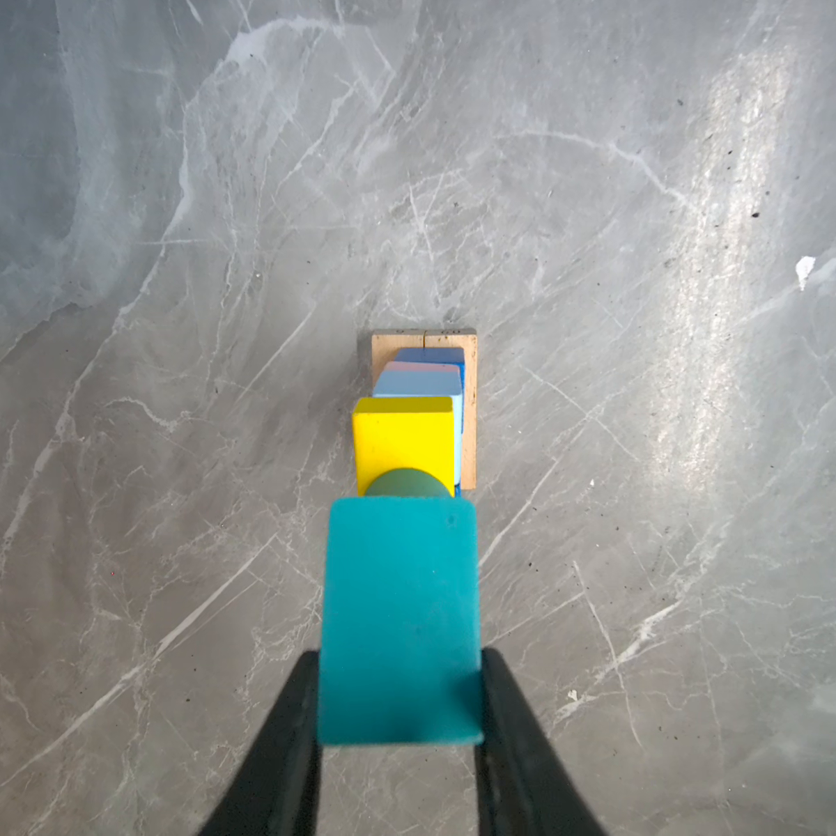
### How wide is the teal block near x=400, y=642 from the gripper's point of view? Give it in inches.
1.1

